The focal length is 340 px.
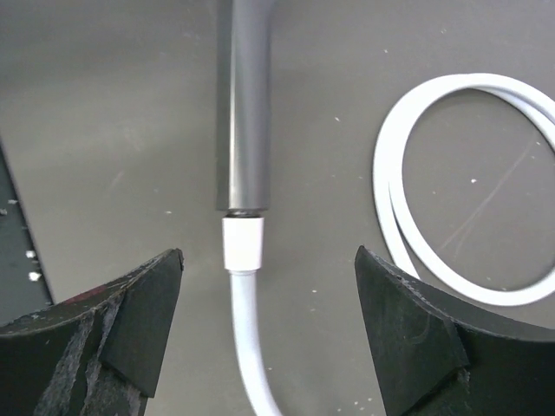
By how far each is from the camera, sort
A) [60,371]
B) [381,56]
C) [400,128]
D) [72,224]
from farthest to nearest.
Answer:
1. [381,56]
2. [400,128]
3. [72,224]
4. [60,371]

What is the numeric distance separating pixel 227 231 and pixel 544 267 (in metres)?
0.349

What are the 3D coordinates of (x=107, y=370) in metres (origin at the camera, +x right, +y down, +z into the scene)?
(-0.043, 0.040, 0.084)

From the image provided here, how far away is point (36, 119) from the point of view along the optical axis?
28.1 centimetres

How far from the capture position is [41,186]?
27.0 cm

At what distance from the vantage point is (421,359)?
0.082 metres

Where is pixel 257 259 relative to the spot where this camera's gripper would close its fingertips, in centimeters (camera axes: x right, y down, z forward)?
(-0.7, 0.7, 3.9)

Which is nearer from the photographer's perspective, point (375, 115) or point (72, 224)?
point (72, 224)

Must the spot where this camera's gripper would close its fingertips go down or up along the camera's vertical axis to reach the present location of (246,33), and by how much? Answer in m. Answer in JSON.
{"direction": "up", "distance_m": 0.114}

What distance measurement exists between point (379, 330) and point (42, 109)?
1.029ft

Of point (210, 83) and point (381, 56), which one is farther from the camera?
point (381, 56)

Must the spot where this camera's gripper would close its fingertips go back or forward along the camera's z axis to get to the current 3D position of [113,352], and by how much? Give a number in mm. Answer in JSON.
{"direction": "back", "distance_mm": 63}

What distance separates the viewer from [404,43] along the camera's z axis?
375 mm

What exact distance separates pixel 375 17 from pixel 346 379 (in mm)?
372

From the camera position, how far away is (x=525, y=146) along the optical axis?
37.9cm

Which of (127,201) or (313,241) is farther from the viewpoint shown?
(313,241)

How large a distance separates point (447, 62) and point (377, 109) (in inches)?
4.50

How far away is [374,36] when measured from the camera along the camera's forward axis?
36.9cm

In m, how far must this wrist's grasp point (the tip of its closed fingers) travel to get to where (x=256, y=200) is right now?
0.043

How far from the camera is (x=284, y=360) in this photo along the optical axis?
27.9 centimetres

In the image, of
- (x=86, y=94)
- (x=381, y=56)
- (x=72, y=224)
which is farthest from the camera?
(x=381, y=56)

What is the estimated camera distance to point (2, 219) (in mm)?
258

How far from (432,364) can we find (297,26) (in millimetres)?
357

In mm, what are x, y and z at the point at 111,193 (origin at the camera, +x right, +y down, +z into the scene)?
(-138, -14, 280)

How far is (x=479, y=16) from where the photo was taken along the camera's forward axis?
40.8 centimetres

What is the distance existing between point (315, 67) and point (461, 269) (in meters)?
0.249

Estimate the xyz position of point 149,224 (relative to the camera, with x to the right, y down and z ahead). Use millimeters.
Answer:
(-106, 12, 281)
